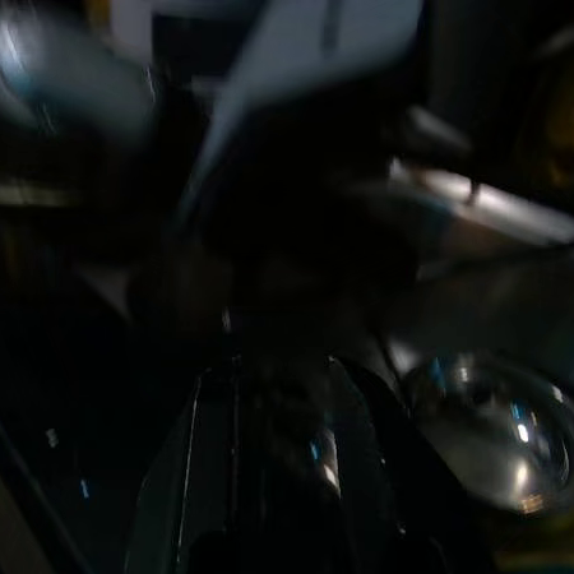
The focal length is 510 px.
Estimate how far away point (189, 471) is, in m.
0.07
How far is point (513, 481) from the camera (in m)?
0.40
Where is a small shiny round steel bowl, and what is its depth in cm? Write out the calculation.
Pixel: (510, 434)
Edges: (451, 356), (571, 510)
Span in pixels = sqrt((571 - 451)**2 + (510 - 356)**2) = 195 px
Real span ~ 15.5 cm
Distance = focal length * real span / span in pixels = 510 * 15.5 / 195 = 40.5 cm
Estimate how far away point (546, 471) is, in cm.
40.3
